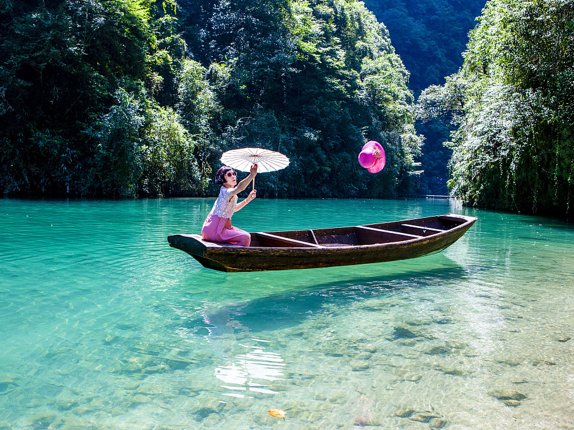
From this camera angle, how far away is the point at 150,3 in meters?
27.2

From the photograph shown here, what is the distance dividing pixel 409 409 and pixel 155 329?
2350mm

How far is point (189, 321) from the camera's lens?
4392 mm

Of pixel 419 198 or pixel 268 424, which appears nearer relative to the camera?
pixel 268 424

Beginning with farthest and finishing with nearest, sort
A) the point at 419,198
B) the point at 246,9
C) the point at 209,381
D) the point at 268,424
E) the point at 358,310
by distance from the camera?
the point at 419,198 → the point at 246,9 → the point at 358,310 → the point at 209,381 → the point at 268,424

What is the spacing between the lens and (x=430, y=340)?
156 inches

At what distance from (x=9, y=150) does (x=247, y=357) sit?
19.8 m

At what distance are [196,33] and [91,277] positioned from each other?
101ft

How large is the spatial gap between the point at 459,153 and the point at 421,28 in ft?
149

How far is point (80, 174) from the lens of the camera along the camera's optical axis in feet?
68.5

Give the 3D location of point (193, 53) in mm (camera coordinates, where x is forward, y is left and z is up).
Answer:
(32929, 6617, 11464)

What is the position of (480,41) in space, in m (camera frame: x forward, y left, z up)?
(20.30, -8.61, 7.71)

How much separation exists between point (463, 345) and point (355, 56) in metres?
37.1

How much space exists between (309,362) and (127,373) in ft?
4.27

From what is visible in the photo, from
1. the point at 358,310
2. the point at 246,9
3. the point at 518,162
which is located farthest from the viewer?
the point at 246,9

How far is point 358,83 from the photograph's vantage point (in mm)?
35089

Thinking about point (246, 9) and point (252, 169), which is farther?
point (246, 9)

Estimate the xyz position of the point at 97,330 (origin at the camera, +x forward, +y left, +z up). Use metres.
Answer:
(4.09, 1.66, -1.02)

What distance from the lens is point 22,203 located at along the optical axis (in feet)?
53.1

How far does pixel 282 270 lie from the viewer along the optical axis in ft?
20.7

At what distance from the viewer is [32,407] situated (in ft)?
9.11

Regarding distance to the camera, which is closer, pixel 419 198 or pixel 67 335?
pixel 67 335

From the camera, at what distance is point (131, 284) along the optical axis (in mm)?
5782
